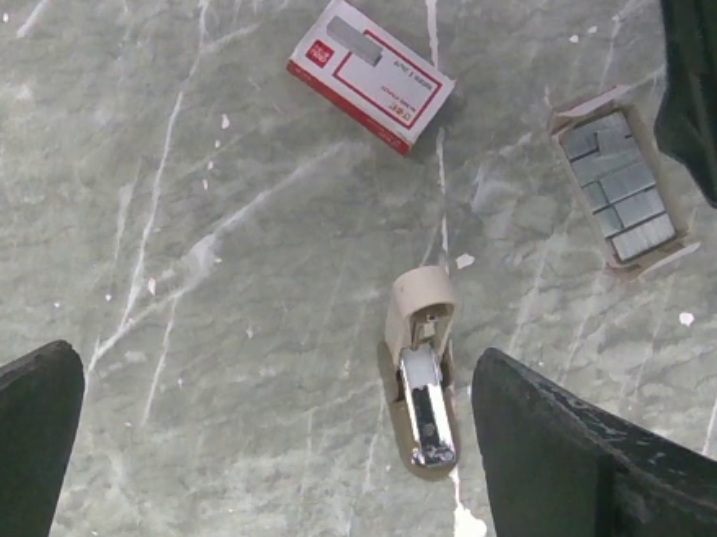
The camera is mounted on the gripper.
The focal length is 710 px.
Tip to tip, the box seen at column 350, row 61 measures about 7 cm.
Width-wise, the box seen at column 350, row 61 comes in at 4 cm.
